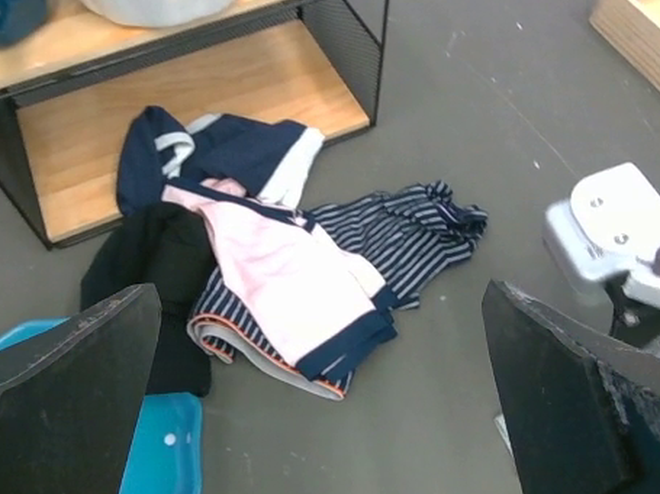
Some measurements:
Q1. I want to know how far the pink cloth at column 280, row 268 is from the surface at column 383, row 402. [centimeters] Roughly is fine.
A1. About 12 cm.

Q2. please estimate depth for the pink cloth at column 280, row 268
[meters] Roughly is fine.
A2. The camera is 0.41 m from the pink cloth at column 280, row 268.

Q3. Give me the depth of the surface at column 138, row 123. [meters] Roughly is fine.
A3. That's 0.43 m.

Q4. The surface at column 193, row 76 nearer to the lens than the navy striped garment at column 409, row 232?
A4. no

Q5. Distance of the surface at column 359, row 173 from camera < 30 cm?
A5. no

